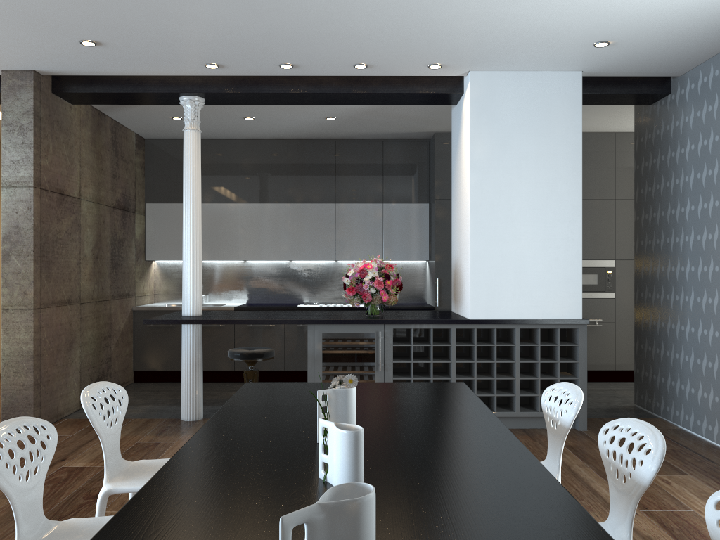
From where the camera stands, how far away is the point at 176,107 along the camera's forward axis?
20.7ft

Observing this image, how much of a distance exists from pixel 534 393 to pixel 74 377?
421 centimetres

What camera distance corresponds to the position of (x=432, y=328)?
17.1 ft

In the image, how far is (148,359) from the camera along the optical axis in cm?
741

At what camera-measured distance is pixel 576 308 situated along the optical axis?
518 cm

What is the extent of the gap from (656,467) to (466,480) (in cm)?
58

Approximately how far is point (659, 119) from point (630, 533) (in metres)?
4.67

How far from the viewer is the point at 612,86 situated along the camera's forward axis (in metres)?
5.46

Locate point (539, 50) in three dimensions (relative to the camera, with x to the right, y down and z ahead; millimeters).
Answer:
(1349, -1650, 4683)

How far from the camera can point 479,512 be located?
5.19ft

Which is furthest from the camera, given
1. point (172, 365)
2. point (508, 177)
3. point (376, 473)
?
point (172, 365)

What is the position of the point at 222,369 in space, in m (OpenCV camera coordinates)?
(-1.64, 1.18, 7.42)

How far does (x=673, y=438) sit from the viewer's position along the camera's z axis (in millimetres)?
4984

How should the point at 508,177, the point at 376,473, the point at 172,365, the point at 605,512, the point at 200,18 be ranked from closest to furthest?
the point at 376,473, the point at 605,512, the point at 200,18, the point at 508,177, the point at 172,365

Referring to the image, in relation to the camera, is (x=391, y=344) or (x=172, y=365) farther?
(x=172, y=365)

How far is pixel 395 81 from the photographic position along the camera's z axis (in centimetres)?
545

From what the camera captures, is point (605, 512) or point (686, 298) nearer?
point (605, 512)

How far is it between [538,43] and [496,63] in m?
0.48

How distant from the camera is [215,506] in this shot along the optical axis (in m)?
1.62

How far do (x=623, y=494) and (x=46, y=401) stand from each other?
4865 millimetres

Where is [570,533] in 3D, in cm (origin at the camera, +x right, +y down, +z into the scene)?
(49, 61, 146)

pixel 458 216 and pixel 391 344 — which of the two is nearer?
pixel 391 344

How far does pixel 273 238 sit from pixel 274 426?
5.54m
